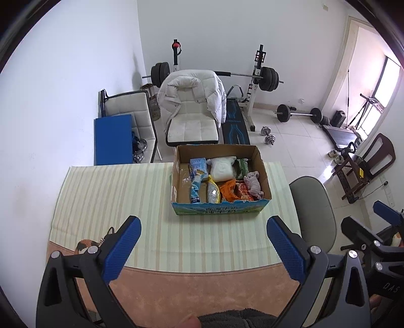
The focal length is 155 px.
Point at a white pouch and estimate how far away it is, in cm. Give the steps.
Location: (222, 168)
Edges: (221, 157), (225, 181)
Size in the image = sqrt((225 - 221)**2 + (181 - 157)**2) = 24 px
Real size ~ 10.2 cm
Depth = focal length * real size / size in the image = 155 * 10.2 / 24 = 65.9 cm
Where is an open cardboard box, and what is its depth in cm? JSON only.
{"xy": [217, 208], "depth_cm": 50.1}
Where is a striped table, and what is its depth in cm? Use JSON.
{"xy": [114, 191], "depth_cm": 59.9}
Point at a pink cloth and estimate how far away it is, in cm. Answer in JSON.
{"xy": [254, 183], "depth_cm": 55.8}
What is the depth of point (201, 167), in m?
0.615
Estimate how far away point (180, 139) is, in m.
1.202
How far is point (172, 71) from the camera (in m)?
1.580
